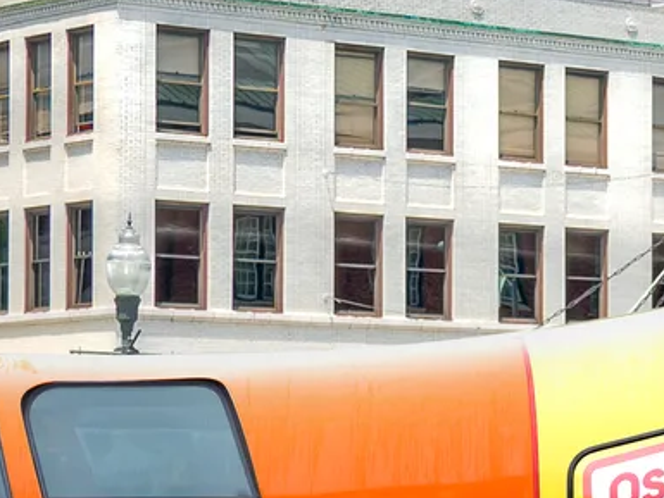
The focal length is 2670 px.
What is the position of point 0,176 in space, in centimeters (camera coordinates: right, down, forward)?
(-591, -129, 4808)

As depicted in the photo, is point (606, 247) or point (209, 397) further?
point (606, 247)

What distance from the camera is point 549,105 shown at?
164 feet

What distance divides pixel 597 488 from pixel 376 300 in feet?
125

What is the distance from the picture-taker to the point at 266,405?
34.7ft

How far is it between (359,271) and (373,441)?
1491 inches

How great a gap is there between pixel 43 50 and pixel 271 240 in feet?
17.1

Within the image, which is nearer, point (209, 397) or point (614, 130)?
point (209, 397)

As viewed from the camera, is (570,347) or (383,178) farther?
(383,178)

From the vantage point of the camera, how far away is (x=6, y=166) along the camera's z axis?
47990 millimetres

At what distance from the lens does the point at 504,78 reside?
163 ft

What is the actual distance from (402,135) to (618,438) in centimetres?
3832

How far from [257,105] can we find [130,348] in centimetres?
2502

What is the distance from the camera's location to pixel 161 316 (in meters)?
45.7

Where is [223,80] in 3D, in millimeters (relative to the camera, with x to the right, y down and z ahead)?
(-1882, -2930, 46638)

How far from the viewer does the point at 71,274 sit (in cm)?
4662

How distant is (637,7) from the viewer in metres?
50.8

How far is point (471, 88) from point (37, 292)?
28.9ft

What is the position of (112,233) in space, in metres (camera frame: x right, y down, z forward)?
(-3.73, -0.26, 45.81)

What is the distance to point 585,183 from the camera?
50.3m

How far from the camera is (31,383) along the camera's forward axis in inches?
416
